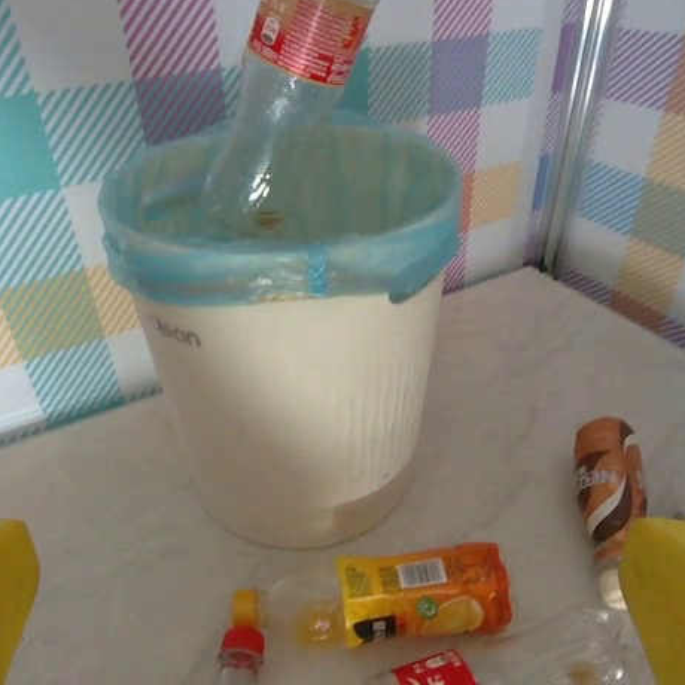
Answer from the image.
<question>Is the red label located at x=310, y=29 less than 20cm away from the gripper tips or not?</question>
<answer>no</answer>
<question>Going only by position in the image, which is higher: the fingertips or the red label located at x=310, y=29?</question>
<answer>the red label located at x=310, y=29</answer>
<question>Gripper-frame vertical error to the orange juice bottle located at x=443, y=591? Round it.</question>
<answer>down: 27cm</answer>
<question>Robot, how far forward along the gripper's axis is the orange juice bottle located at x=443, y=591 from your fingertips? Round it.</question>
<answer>about 22cm</answer>
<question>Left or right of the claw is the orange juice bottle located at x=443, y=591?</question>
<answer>right</answer>
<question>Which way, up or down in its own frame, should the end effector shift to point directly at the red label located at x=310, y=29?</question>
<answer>up</answer>
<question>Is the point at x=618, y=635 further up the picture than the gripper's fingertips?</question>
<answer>no</answer>
